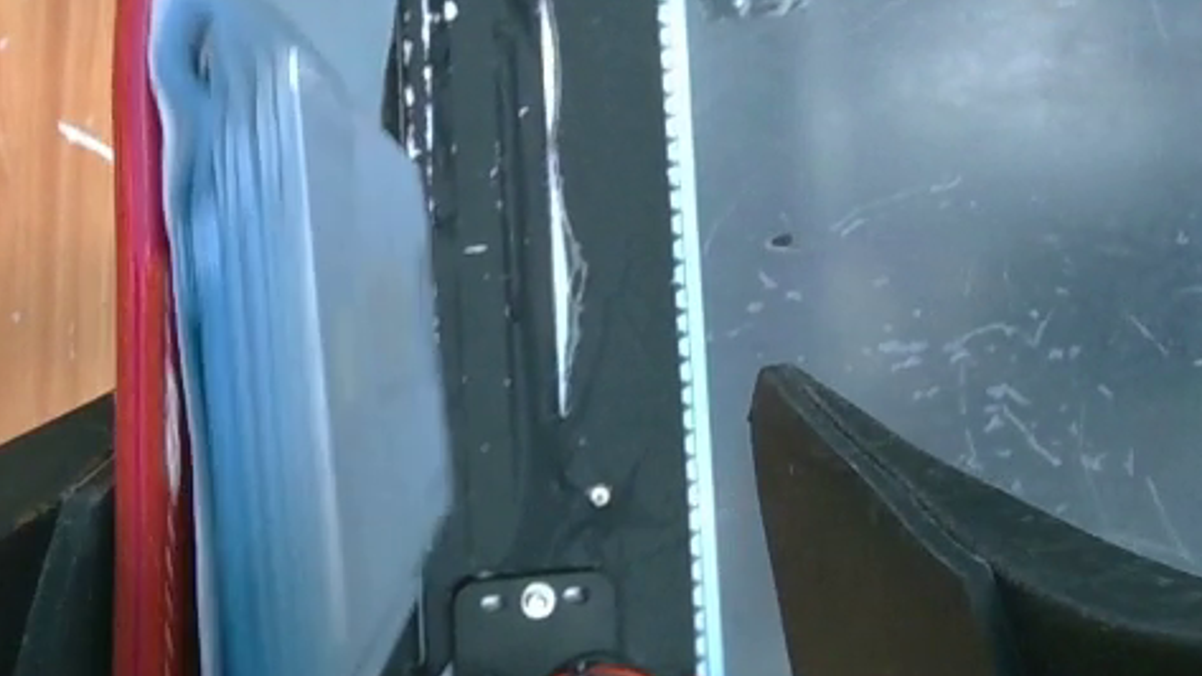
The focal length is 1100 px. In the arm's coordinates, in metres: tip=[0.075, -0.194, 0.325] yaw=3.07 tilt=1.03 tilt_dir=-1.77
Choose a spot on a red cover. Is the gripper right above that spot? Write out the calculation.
Red cover: at (168, 585)
Going straight down, the gripper lands at: (376, 390)
Offset right in the picture ≈ -0.038 m
Offset up in the picture ≈ -0.018 m
Picture right, in the arm's axes = (cos(yaw), sin(yaw)) = (cos(3.07), sin(3.07)) = (-0.997, 0.072)
Picture up, in the arm's axes = (-sin(yaw), cos(yaw)) = (-0.072, -0.997)
Move = offset right * picture right + offset up * picture up = -0.038 * (-0.997, 0.072) + (-0.018) * (-0.072, -0.997) = (0.039, 0.015) m
New position = tip + move = (0.075, -0.194) + (0.039, 0.015) = (0.114, -0.179) m
Distance to move = sqrt(0.039^2 + 0.015^2) = 0.042 m
Lined up (within 0.02 m)? 0.042 >= 0.02, so no
